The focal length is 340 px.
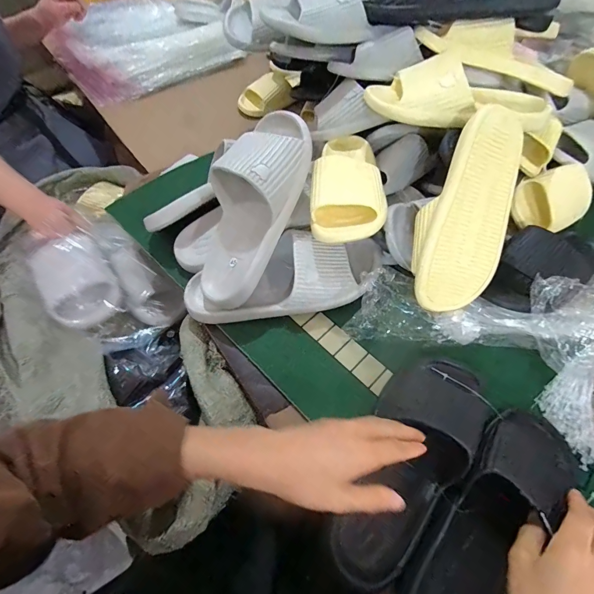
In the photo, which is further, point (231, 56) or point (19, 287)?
point (231, 56)

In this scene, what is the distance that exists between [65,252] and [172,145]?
21.99 inches

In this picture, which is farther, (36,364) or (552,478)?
(36,364)

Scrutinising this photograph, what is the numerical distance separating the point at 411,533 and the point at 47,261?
1.996ft

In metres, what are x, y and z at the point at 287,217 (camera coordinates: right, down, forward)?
(-0.013, -0.105, 0.446)

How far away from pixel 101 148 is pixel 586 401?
1309mm

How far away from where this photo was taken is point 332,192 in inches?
17.75

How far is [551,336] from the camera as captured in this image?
44.8 centimetres

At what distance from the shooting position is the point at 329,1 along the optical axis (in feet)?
1.673

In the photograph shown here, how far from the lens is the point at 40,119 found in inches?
32.52

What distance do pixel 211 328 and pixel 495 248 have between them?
396 mm

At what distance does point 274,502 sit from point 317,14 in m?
0.730

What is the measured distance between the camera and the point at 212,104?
933 mm

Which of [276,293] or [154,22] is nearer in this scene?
[276,293]

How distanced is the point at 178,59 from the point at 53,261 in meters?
0.682

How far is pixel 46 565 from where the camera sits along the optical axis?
33.53 inches

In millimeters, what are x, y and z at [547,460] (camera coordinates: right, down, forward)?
(268, 175, 360)

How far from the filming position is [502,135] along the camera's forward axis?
40.1 cm

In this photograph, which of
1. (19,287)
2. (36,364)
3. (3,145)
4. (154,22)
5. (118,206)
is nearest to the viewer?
(36,364)

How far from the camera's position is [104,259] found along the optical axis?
549 millimetres

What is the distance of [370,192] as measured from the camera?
453mm

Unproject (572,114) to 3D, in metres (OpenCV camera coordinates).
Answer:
(0.502, -0.332, 0.611)

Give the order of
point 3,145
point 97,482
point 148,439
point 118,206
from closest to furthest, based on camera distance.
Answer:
point 97,482
point 148,439
point 118,206
point 3,145
